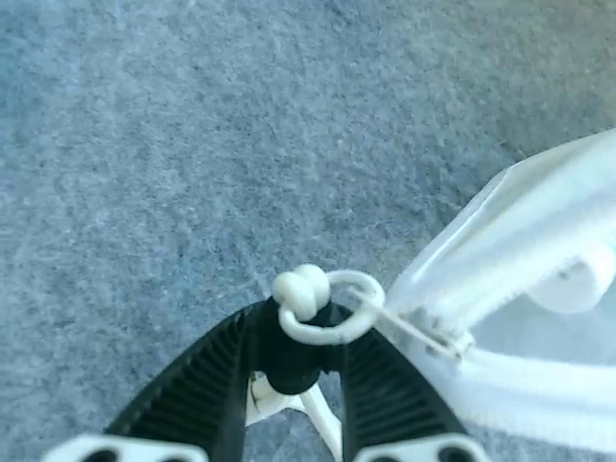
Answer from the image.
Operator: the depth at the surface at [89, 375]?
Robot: 145 mm
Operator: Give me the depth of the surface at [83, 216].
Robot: 165 mm
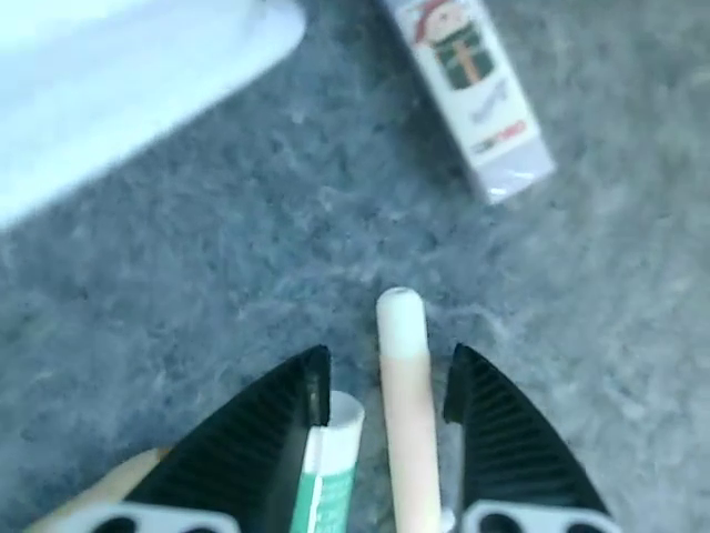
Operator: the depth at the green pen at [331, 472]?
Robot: 116 mm
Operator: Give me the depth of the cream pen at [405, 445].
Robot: 121 mm
